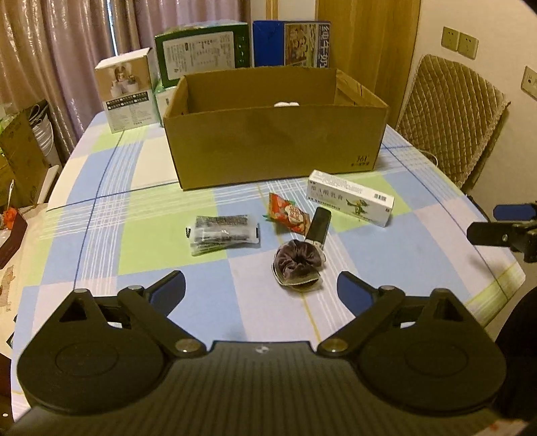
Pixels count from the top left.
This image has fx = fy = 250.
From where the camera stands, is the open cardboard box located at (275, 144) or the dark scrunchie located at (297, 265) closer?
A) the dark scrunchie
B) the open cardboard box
A

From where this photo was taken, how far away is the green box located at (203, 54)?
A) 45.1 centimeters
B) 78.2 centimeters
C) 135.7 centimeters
A

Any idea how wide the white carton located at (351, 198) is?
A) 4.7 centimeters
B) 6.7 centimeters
A

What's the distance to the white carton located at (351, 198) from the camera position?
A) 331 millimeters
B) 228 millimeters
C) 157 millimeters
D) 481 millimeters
A

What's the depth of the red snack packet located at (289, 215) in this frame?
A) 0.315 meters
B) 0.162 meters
A

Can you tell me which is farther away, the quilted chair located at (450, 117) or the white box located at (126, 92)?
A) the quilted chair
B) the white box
A

